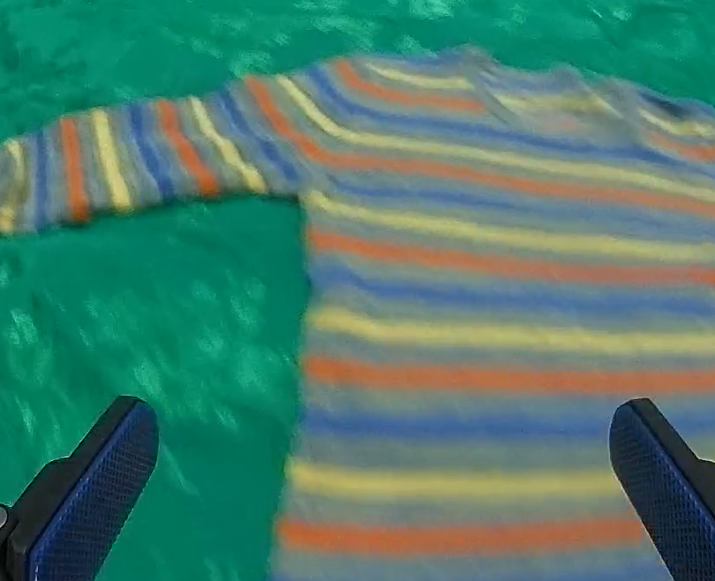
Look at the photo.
direct distance the surface at 80,137–the green bedspread at 176,33: 17.1cm
direct distance the surface at 79,467–the surface at 564,568: 19.9cm
direct distance the surface at 201,342–the surface at 432,415: 11.5cm
direct distance the surface at 393,339–the surface at 624,456: 16.6cm
